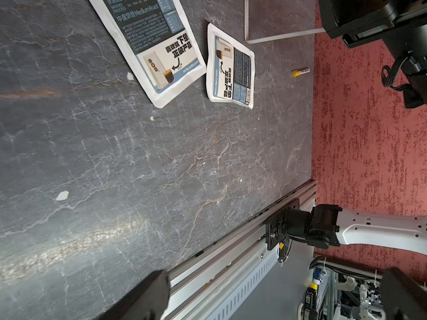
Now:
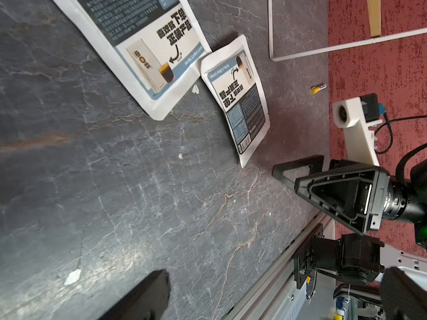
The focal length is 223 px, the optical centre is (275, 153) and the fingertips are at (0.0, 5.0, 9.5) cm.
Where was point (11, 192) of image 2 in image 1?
[16, 127]
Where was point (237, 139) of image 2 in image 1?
[207, 109]
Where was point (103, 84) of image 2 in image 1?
[85, 54]
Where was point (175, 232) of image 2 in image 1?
[147, 179]
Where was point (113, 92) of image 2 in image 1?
[93, 61]
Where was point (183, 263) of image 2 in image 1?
[154, 204]
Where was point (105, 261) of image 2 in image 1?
[87, 189]
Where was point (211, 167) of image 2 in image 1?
[181, 131]
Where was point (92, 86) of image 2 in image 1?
[76, 55]
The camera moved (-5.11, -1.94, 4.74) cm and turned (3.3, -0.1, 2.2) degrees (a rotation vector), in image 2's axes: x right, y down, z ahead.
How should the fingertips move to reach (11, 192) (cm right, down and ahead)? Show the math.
Match in image 1: (16, 127)
Lens distortion: small, but non-square pixels can throw off triangulation
Depth ≈ 10.9 cm
Right of the camera = (x - centre x) · depth / focal length = (11 - 275) · 10.9 / 223 = -12.9 cm
Down from the camera = (y - centre y) · depth / focal length = (192 - 153) · 10.9 / 223 = 1.9 cm
Offset = (right, down, depth) - fingertips = (-12.9, 1.9, 10.9) - (0.0, 5.0, 9.5) = (-12.9, -3.1, 1.4) cm
Is that point where the fingertips would close? no
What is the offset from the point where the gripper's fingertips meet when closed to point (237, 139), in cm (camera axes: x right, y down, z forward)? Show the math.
Match in image 1: (207, 109)
Lens distortion: small
Without the rotation = (207, 109) rotated by (-3.3, 0.1, -2.2) degrees = (207, 125)
Shift in x = 207 - 237 = -30 px
Pixels from centre = 207 - 275 = -68 px
Depth = (focal length · move right - pixels from centre · move ahead) / shift = (223 · (-5.11) - (-68) · 4.74) / (-30) = (-1139.53 - (-322.32)) / (-30) = -817.21 / (-30) = 27.2 cm
Right of the camera = (x - centre x) · depth / focal length = (237 - 275) · 27.2 / 223 = -4.6 cm
Down from the camera = (y - centre y) · depth / focal length = (139 - 153) · 27.2 / 223 = -1.7 cm
Offset = (right, down, depth) - fingertips = (-4.6, -1.7, 27.2) - (0.0, 5.0, 9.5) = (-4.6, -6.7, 17.7) cm
Is that point where the fingertips would close? no
